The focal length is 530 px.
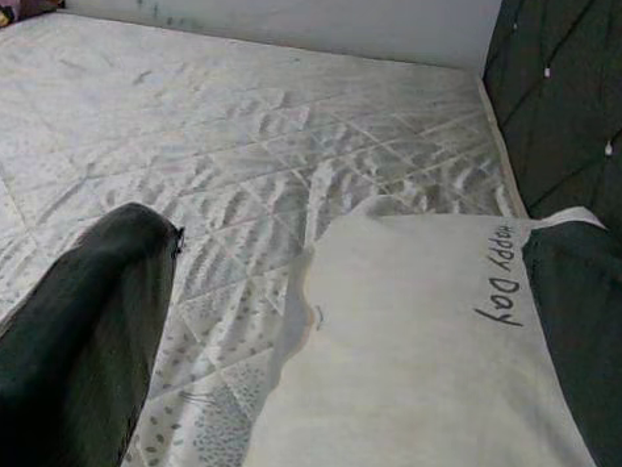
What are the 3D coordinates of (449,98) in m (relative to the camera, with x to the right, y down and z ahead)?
(0.274, -0.269, 1.059)

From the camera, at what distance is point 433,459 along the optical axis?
0.293m

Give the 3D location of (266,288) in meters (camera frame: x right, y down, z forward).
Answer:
(-0.051, 0.063, 0.617)

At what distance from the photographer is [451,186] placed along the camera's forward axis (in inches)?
32.15

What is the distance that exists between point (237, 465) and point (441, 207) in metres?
0.466

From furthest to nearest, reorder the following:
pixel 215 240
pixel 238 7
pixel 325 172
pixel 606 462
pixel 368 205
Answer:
pixel 238 7
pixel 325 172
pixel 215 240
pixel 368 205
pixel 606 462

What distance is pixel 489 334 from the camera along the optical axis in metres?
0.361

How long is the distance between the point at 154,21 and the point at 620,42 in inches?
41.12

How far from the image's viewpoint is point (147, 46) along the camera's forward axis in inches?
45.59

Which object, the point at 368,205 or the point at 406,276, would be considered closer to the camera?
the point at 406,276

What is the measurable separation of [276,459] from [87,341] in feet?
0.973

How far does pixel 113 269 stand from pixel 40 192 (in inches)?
28.67

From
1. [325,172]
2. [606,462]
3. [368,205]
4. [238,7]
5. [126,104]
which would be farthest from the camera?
[238,7]

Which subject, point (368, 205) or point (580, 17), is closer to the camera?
point (368, 205)

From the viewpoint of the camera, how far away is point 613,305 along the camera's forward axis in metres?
0.077

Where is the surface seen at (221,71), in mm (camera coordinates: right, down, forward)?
(-183, -330, 1085)

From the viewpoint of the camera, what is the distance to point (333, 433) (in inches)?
12.75

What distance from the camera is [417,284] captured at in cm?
41.7

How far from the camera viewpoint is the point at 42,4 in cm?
124.6

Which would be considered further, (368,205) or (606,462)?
(368,205)

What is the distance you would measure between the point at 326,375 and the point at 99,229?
298mm

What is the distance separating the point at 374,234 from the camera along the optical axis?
0.511m
